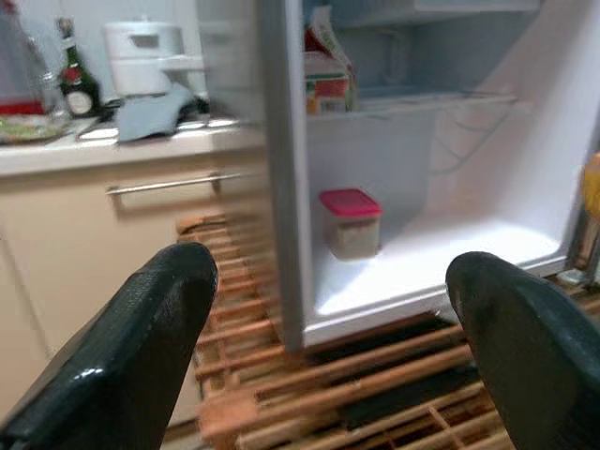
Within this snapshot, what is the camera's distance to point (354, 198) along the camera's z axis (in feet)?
1.686

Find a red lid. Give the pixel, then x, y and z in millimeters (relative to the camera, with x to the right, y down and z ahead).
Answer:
[351, 202], at (64, -31, 501)

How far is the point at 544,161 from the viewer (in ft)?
1.603

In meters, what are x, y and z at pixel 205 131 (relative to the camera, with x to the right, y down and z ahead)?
(-0.180, -0.175, 0.711)

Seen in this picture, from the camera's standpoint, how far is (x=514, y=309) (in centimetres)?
7.4

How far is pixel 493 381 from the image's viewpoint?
8.3cm

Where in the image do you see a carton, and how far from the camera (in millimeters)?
(325, 76), 421 millimeters

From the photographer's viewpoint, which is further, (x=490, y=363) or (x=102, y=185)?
(x=102, y=185)

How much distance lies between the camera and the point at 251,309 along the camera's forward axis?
484 mm

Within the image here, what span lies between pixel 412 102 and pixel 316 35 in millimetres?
178

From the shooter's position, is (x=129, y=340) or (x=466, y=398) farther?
(x=466, y=398)

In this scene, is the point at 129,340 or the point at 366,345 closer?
the point at 129,340

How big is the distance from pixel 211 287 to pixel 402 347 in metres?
0.375

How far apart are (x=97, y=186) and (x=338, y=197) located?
45.5cm

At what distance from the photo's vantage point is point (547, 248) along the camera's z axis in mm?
497

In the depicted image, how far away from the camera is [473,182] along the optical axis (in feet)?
1.962

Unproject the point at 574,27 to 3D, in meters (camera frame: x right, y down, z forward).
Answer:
(0.305, -0.222, 0.425)

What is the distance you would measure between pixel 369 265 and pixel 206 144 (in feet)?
1.314

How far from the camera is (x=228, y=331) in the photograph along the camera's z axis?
43.7cm
